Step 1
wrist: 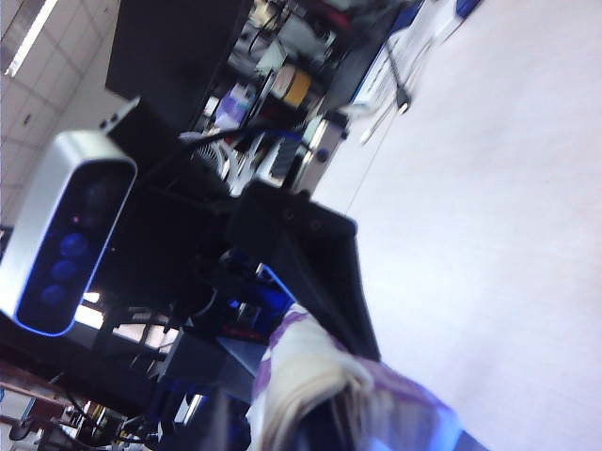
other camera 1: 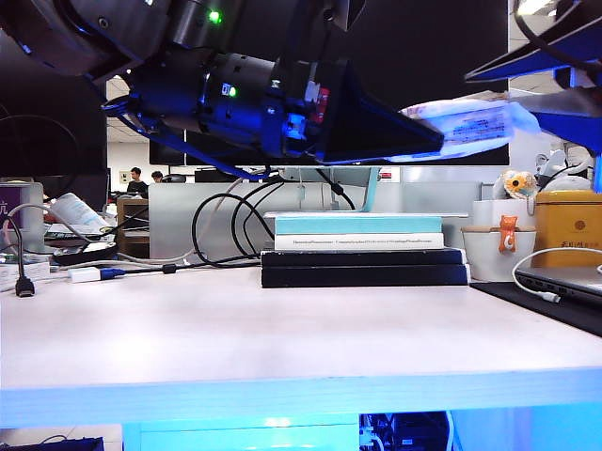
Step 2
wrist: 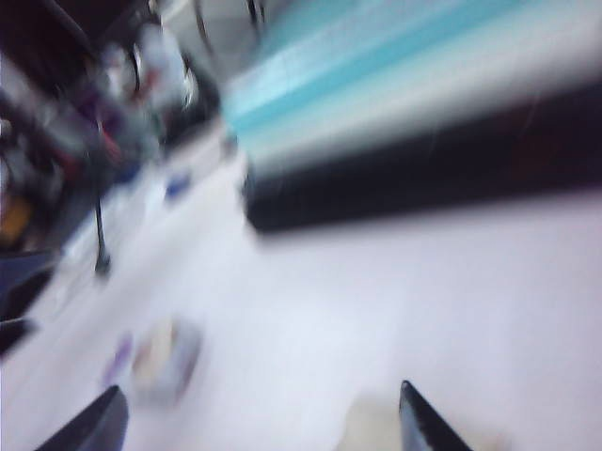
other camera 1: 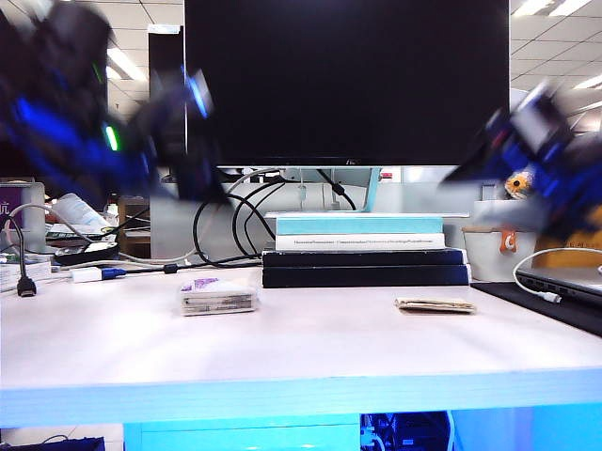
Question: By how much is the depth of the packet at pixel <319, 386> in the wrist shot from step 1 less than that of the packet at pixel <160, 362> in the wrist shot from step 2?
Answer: 23.2 cm

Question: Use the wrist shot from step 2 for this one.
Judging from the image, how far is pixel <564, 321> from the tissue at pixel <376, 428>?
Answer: 9.7 cm

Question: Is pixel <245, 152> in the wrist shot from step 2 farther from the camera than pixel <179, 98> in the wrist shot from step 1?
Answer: nope

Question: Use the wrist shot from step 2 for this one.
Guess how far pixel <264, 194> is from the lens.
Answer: 33.7 cm

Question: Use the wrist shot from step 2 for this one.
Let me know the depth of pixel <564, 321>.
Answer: 18.4 cm

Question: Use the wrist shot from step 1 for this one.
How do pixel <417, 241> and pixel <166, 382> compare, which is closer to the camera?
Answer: pixel <166, 382>

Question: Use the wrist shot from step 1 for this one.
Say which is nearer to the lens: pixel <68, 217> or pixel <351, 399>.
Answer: pixel <351, 399>

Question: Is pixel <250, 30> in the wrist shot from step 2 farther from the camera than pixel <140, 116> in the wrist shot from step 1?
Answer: yep

